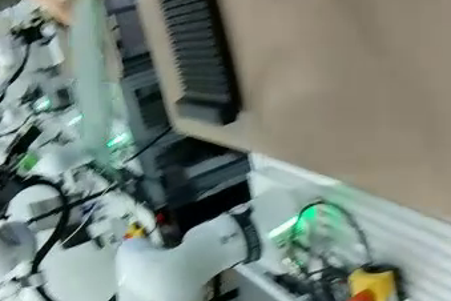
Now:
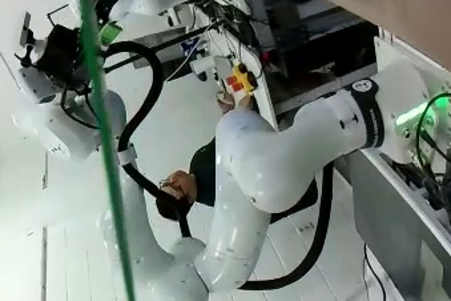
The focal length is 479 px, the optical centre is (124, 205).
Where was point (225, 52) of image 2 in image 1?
[121, 213]
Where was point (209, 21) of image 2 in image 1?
[106, 185]
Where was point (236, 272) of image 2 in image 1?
out of view
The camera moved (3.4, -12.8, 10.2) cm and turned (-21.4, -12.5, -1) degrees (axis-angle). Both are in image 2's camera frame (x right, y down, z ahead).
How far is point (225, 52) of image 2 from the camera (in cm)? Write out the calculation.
In image 1: (121, 213)
Lens distortion: too large to triangulate
Depth ≈ 227.2 cm
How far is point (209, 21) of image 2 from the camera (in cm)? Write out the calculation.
In image 1: (106, 185)
Lens distortion: too large to triangulate
Depth ≈ 234.5 cm
